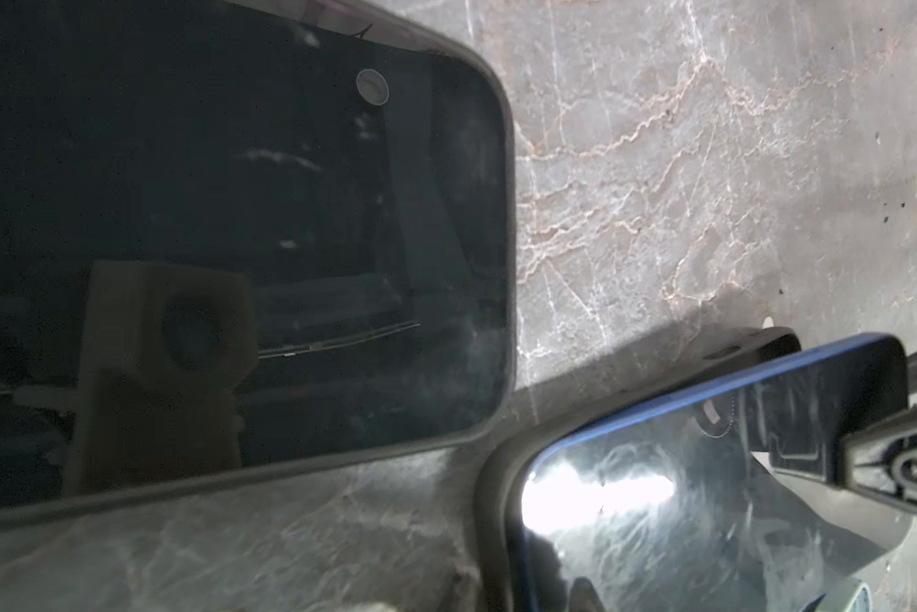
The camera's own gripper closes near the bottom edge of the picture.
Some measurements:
**Question:** Sideways, where's the black soft-walled phone case at pixel (493,535) compared to the fingertips?
**Answer:** 0.005 m left

**Question:** I'm the arm. In my wrist camera, how far is the black soft-walled phone case at pixel (493,535) above or below where I'm pointing?
**Answer:** 0.011 m up

**Question:** Can you tell how far the black soft-walled phone case at pixel (493,535) is from the camera?
(a) 0.049 m
(b) 0.095 m
**Answer:** b

